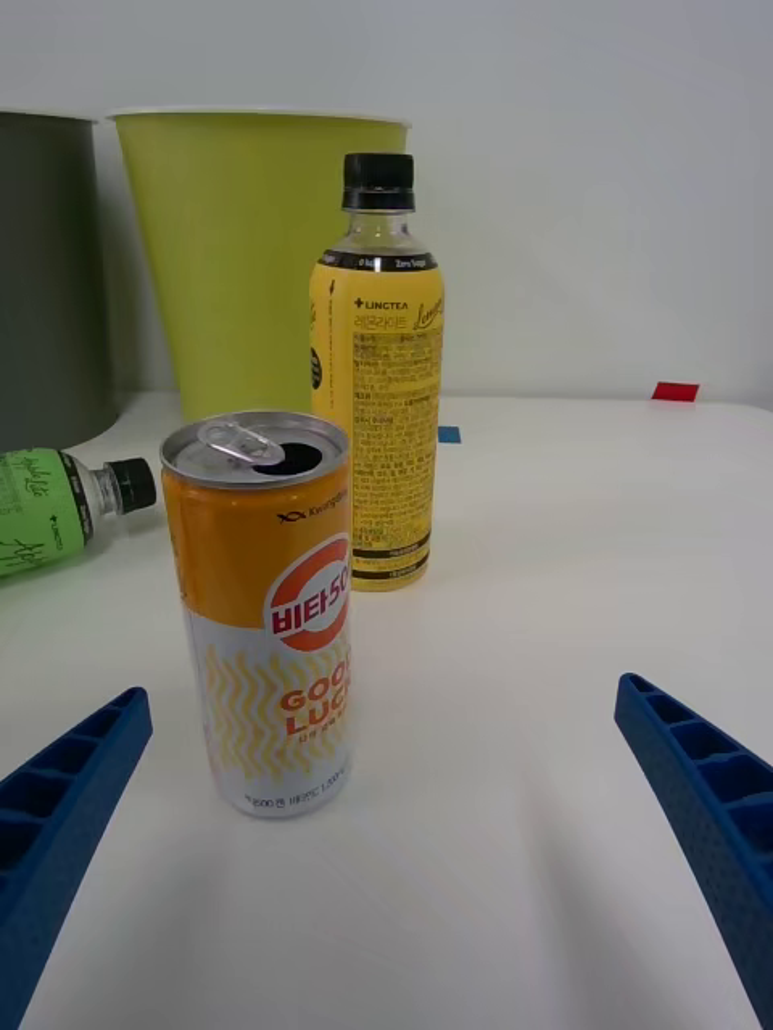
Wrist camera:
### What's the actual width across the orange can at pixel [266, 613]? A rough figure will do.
0.05 meters.

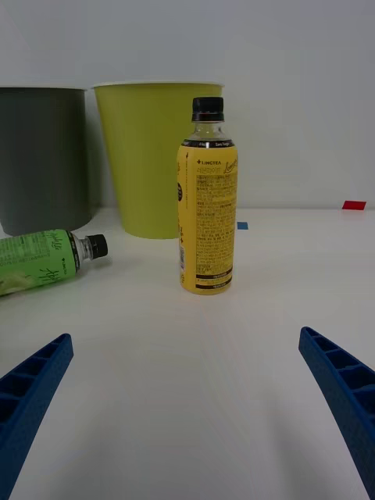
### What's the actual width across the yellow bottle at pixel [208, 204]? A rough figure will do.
0.06 meters.

